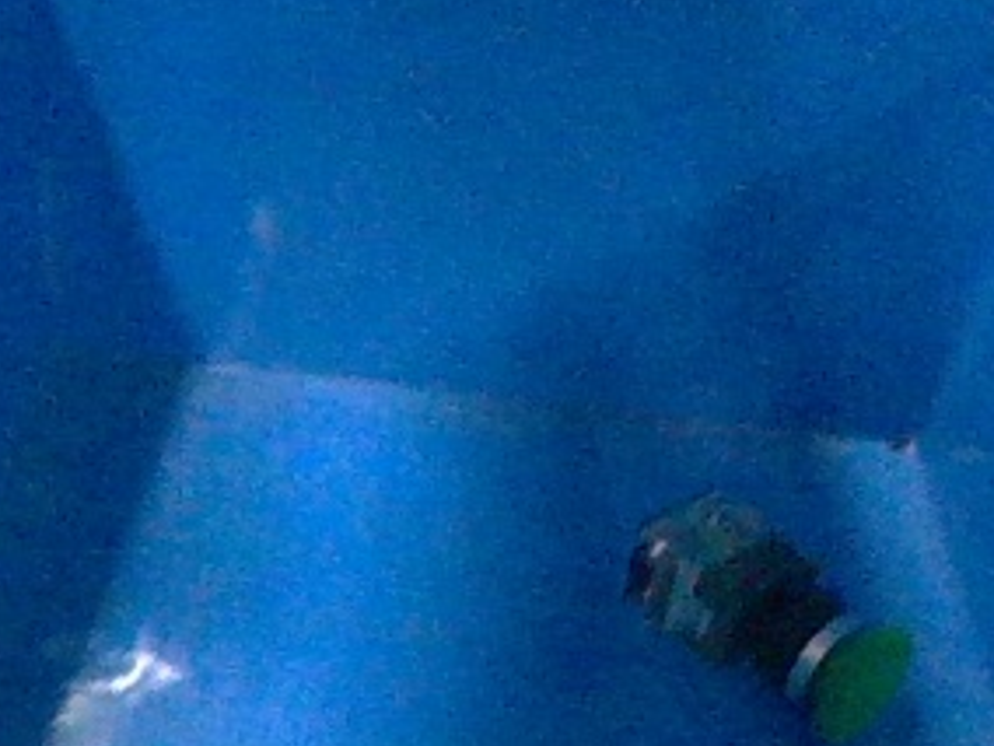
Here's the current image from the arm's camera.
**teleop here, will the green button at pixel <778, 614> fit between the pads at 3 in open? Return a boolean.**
True

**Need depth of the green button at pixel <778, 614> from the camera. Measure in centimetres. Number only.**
39.1

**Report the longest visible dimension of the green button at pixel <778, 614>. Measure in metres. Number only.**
0.083

